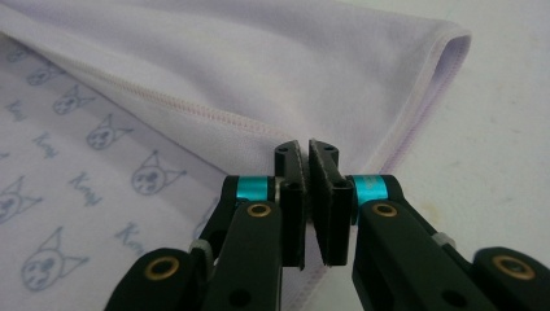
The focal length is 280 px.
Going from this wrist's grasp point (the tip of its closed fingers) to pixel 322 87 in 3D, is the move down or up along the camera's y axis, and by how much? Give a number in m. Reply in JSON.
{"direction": "up", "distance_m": 0.050}

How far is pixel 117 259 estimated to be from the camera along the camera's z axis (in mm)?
133

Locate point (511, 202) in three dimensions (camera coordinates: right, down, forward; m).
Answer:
(0.112, 0.023, 0.132)

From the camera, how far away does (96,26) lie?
22.0 cm

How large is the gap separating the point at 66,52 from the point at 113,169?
110mm

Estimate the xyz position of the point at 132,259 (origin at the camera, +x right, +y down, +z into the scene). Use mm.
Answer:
(-67, 49, 132)

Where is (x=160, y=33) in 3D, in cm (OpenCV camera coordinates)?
(-8.8, -9.4, 21.5)

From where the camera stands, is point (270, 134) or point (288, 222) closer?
point (288, 222)

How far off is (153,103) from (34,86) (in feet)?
0.45

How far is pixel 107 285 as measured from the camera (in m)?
0.13

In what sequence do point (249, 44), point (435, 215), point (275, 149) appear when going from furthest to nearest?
point (249, 44) > point (435, 215) > point (275, 149)

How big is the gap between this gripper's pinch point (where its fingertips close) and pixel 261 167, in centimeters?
3.0

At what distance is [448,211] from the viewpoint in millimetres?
132

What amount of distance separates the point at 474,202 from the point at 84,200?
20.1 centimetres

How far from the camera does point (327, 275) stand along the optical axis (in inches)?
3.86

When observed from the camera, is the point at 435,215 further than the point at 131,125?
No

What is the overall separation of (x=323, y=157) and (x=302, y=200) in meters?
0.02

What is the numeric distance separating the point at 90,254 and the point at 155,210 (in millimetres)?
35

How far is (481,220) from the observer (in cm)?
12.8

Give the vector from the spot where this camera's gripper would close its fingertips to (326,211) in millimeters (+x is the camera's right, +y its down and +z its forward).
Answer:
(6, 10, -32)

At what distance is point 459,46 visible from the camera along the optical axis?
17.9 centimetres

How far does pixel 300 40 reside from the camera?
204 mm

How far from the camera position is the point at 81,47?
213 mm

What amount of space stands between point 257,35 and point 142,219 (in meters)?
0.15

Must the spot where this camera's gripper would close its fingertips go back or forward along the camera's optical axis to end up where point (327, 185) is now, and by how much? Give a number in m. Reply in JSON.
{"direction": "back", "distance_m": 0.032}

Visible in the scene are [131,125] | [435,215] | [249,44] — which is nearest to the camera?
[435,215]

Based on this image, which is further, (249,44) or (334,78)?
(249,44)
